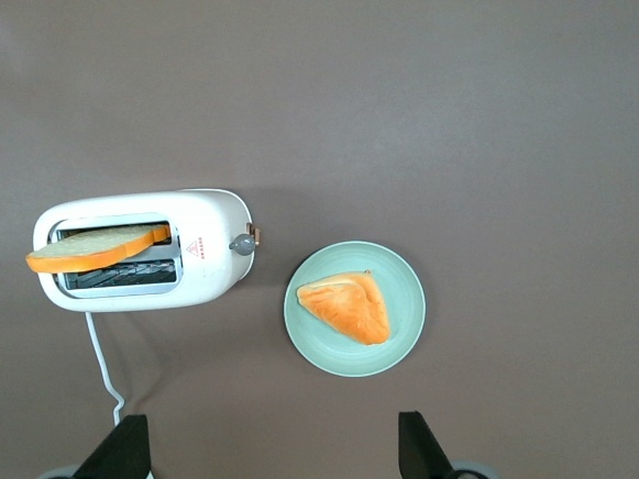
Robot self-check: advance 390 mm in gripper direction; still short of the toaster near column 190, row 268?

No.

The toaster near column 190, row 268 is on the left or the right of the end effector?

Left.

